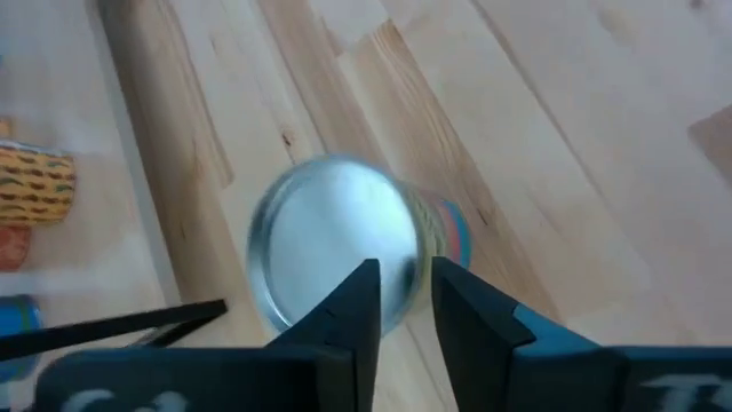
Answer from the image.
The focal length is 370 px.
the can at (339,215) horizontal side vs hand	left
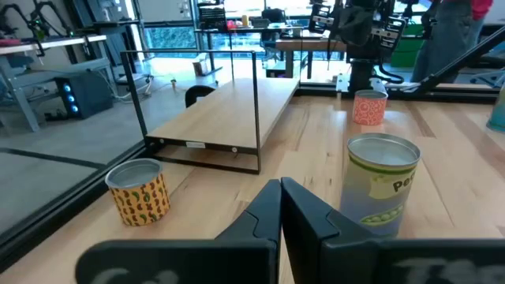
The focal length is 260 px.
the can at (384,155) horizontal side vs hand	right
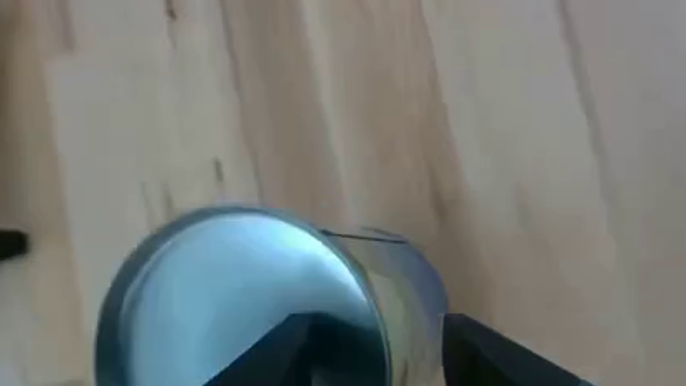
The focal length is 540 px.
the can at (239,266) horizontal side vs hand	left
